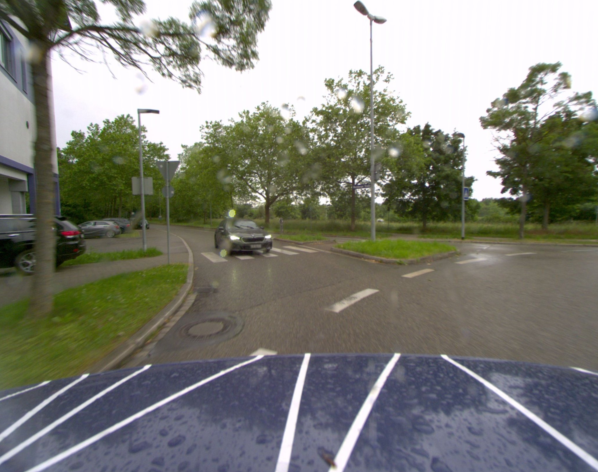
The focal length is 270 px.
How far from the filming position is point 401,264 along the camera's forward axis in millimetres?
8033

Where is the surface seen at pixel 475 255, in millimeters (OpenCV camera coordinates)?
(7220, 770, 10646)

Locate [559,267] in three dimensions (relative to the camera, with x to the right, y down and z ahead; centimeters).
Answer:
(784, 95, 779)

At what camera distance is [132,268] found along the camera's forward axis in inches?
354

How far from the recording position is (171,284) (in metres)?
6.38

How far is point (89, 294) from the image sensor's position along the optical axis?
18.6 ft

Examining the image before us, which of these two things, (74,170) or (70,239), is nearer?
(70,239)

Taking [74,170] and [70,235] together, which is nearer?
[70,235]

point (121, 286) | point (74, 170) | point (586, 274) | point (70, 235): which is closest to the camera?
point (121, 286)

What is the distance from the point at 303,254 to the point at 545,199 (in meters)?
19.5

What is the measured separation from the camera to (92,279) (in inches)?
296

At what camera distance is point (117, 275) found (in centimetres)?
791

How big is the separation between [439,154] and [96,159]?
3808cm

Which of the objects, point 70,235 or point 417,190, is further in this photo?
point 417,190

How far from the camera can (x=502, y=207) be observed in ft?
68.3

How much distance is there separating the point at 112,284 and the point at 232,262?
161 inches

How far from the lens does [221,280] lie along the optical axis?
7.15 meters

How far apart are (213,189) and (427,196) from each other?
1097 inches

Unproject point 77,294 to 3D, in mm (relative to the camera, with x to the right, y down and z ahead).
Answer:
(-4445, 1158, 5597)

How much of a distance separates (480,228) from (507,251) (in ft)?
38.6

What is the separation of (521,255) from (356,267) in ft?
23.2

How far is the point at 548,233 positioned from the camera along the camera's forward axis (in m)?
18.5

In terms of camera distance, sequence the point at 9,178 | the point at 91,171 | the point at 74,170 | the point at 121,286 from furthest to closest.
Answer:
1. the point at 91,171
2. the point at 74,170
3. the point at 9,178
4. the point at 121,286
